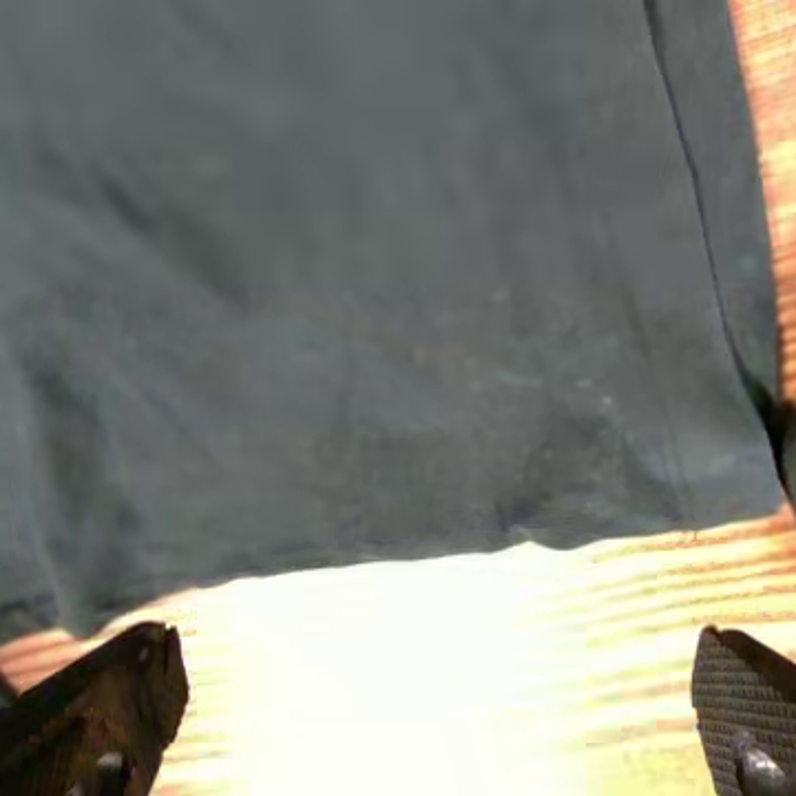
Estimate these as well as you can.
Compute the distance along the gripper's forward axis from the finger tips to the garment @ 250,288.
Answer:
125mm along the approach axis.
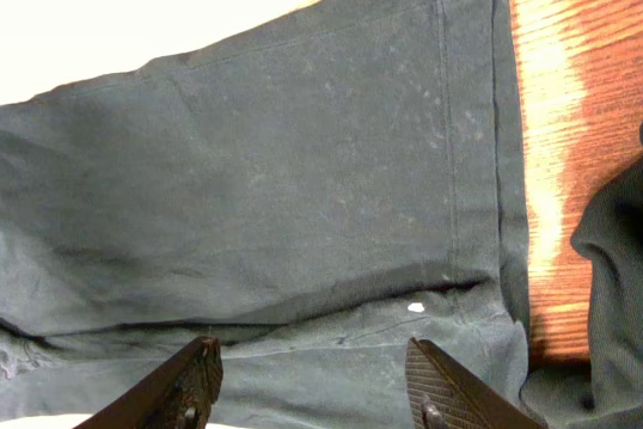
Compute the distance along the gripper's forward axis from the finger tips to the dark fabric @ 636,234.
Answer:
77mm along the approach axis.
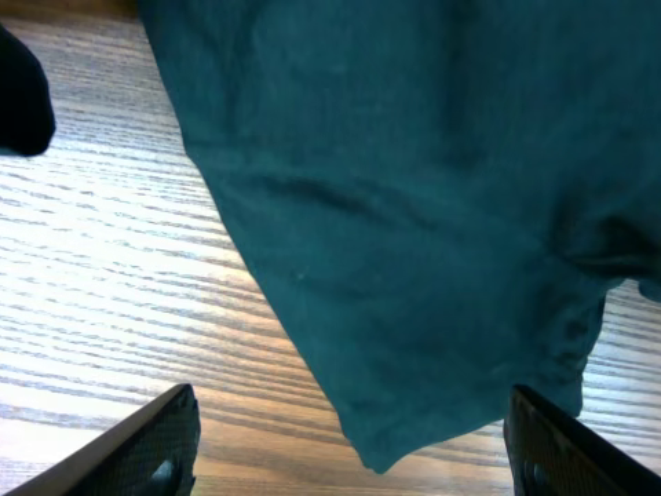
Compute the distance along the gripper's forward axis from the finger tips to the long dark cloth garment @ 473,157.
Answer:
96mm along the approach axis.
